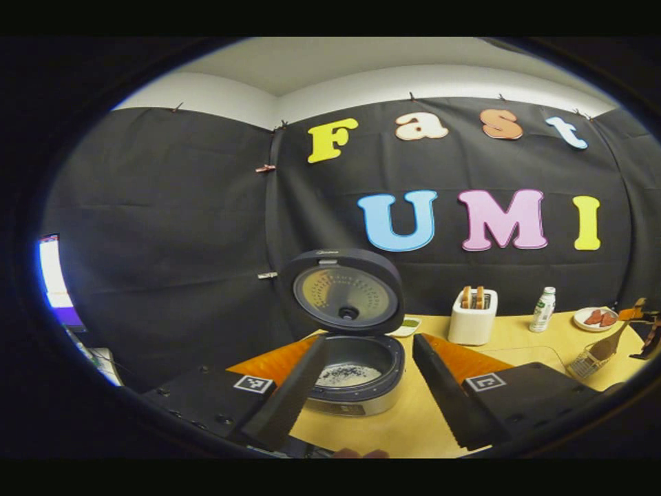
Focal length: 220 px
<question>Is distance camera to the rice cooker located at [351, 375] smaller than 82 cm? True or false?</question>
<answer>True</answer>
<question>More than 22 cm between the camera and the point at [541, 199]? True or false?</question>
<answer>True</answer>
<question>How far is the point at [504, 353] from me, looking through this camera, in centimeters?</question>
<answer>40.3 cm</answer>
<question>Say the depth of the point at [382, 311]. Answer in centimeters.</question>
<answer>41.6 cm</answer>
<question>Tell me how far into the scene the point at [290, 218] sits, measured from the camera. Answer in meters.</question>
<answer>1.117 m</answer>
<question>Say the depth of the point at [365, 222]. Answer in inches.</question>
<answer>36.1 in</answer>
